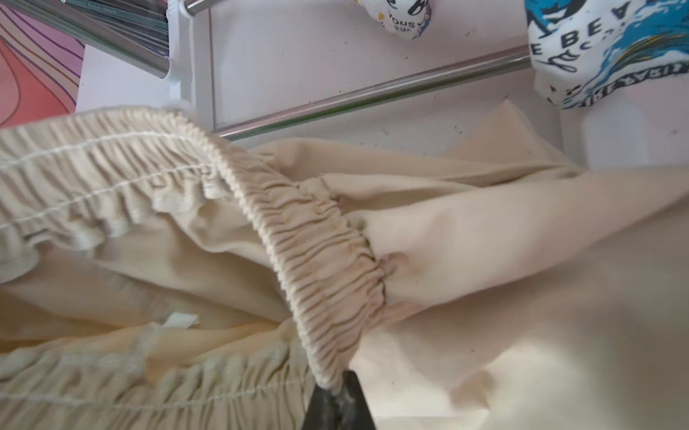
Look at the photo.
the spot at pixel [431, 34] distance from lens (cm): 28.6
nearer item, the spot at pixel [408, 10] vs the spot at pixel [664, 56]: spot at pixel [664, 56]
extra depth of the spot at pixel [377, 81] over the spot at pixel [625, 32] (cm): 14.5
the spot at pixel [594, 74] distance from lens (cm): 18.1
